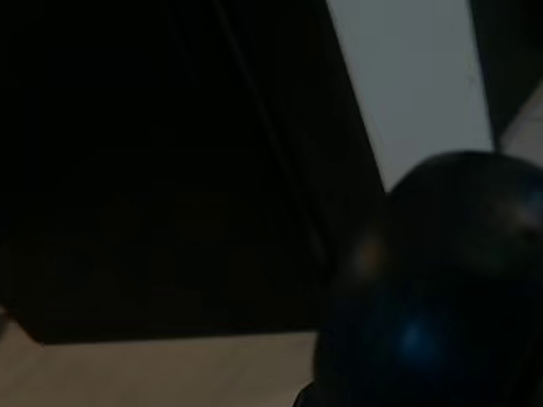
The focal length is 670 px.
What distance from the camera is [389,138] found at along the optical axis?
91.1cm

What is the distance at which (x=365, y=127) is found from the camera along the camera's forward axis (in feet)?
2.871

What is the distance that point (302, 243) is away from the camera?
3.481ft

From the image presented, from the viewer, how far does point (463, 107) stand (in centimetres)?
102.8

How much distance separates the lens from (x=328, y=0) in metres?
0.797

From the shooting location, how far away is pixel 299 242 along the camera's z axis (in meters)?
1.060

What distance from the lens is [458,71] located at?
1.001 meters

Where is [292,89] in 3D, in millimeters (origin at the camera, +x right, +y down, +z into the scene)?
(29, -148, 889)

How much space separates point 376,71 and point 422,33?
11.1cm

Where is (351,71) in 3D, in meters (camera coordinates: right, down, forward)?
(0.101, -0.164, 0.841)

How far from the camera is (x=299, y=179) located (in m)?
0.990

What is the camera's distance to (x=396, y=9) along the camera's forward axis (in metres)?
0.880

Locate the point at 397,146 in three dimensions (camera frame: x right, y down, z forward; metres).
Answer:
(0.176, -0.079, 0.925)
